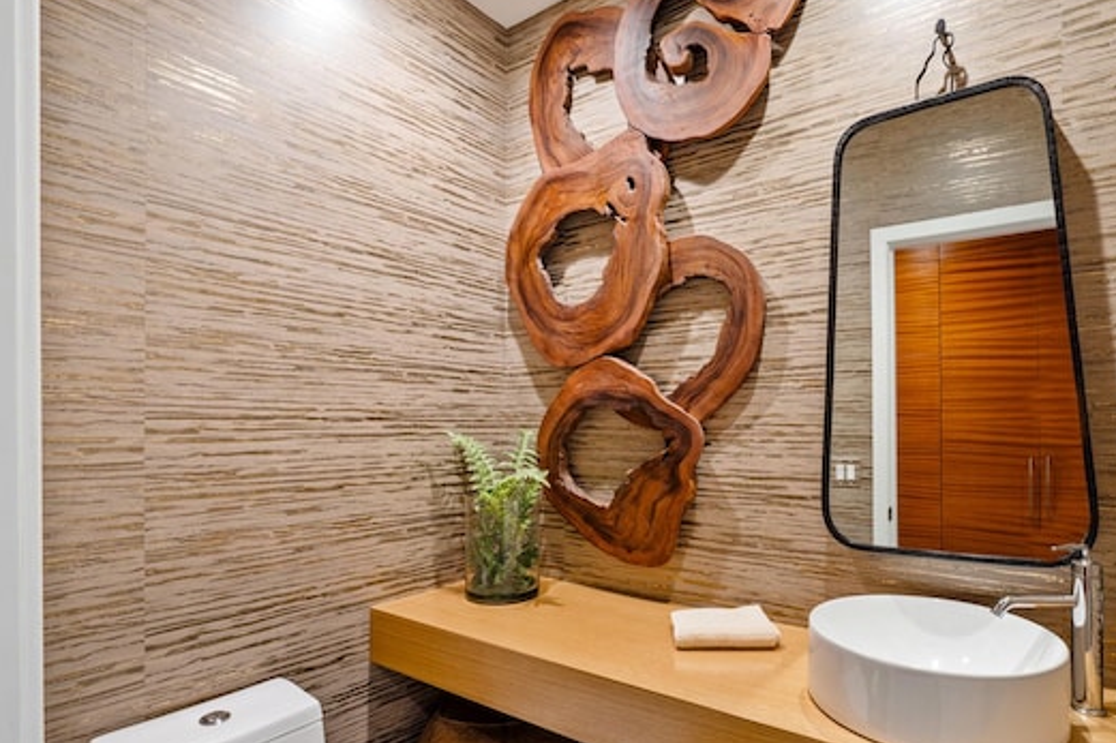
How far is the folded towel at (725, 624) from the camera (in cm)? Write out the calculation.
Edges: (670, 629), (779, 628)
True span ≈ 24.0 cm
Apparent span = sqrt((779 - 670)^2 + (629 - 628)^2) = 109 px
Focal length ≈ 610 px
Distance from the camera = focal length * true span / apparent span = 610 * 24.0 / 109 = 134.3 cm
